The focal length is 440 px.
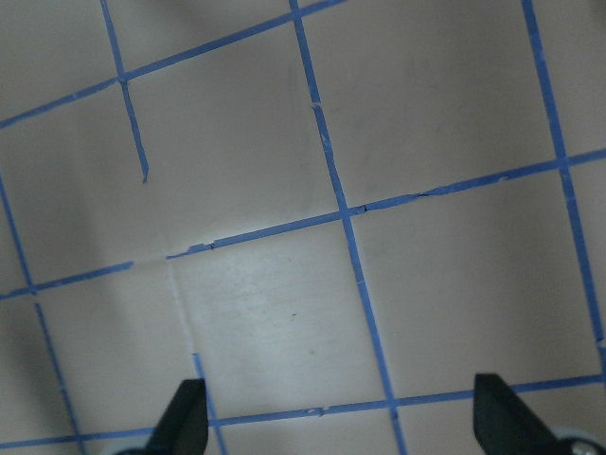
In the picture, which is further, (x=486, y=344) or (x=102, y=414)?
(x=102, y=414)

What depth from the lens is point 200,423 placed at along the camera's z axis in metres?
0.138

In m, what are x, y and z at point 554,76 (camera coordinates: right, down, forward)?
(0.256, -0.155, 0.450)

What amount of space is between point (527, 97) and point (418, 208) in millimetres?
160

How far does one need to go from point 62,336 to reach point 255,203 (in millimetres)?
372

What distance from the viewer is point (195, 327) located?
23.50 inches

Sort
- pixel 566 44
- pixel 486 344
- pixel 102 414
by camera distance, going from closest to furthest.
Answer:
pixel 566 44 → pixel 486 344 → pixel 102 414

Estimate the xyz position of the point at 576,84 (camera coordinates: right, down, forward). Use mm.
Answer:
(276, -145, 447)

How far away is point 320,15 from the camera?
49.9cm

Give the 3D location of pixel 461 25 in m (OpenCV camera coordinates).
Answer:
(0.166, -0.214, 0.465)

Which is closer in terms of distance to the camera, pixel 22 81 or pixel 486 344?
pixel 486 344

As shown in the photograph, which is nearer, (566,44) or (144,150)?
(566,44)

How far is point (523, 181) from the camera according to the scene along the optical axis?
472 mm

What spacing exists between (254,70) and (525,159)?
322 millimetres

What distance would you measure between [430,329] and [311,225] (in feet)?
0.614

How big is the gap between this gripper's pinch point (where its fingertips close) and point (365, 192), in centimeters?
37.3

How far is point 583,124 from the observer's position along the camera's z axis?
1.476 ft

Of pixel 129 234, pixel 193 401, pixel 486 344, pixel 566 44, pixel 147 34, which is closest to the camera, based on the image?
pixel 193 401

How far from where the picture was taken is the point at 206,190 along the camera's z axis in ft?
1.852

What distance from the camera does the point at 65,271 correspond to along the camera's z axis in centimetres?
63.7

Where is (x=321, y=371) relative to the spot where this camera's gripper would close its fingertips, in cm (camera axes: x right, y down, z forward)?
(0.9, 12.5, 40.0)

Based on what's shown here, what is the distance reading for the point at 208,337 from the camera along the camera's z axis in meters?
0.594

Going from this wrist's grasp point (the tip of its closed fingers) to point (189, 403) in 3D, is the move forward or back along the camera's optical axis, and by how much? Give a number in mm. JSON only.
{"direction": "back", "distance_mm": 32}

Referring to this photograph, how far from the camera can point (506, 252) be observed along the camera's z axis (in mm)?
486

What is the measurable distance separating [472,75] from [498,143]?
0.255 ft

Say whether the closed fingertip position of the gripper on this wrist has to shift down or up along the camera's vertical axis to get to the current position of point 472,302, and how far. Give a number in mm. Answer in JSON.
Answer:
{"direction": "down", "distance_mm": 28}

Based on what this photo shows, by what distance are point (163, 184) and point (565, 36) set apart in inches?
19.27
